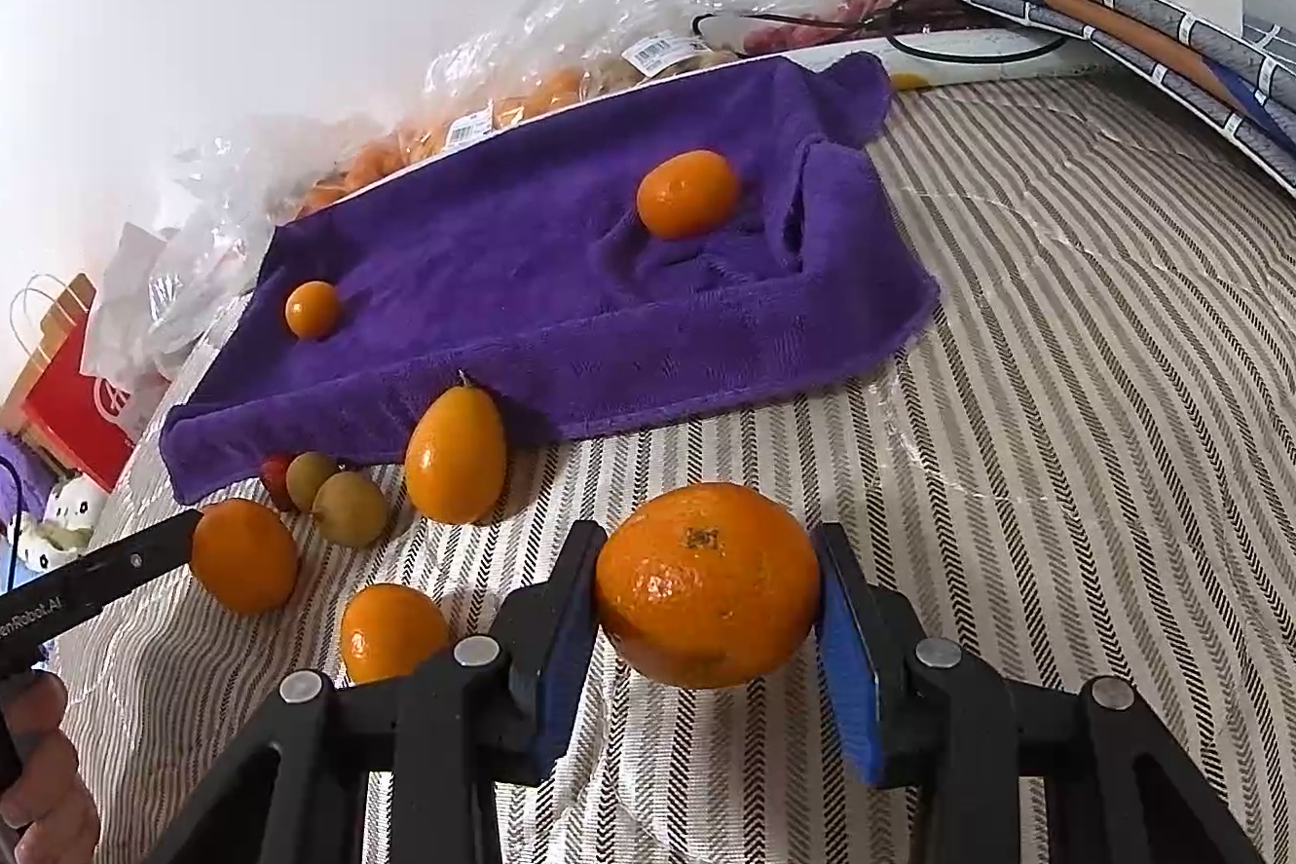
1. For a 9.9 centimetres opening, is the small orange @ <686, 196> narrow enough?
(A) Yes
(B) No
(A)
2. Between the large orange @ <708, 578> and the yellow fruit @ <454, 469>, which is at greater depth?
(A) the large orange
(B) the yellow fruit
(B)
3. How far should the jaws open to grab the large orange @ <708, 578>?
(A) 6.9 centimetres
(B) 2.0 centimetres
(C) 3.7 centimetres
(C)
